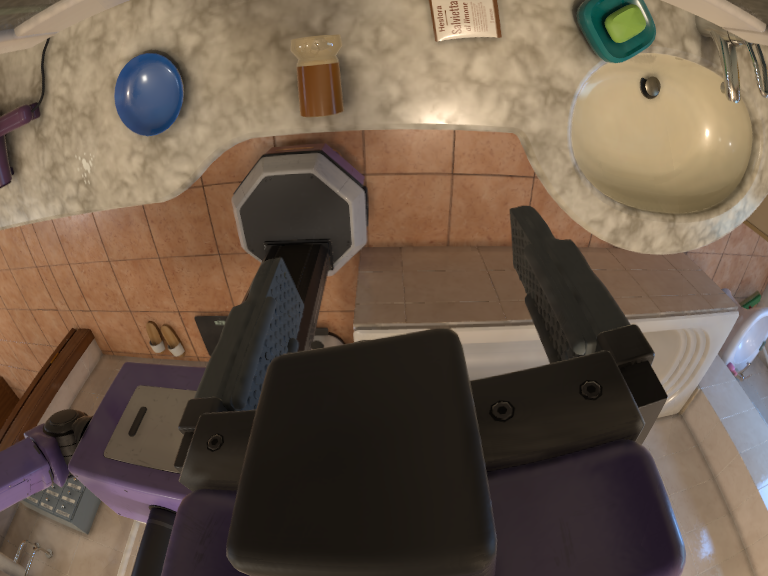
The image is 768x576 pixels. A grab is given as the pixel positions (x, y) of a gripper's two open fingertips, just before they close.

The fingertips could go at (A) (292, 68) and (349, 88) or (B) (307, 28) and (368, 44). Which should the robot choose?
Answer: A

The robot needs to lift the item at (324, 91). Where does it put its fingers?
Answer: [[292, 79], [348, 73]]

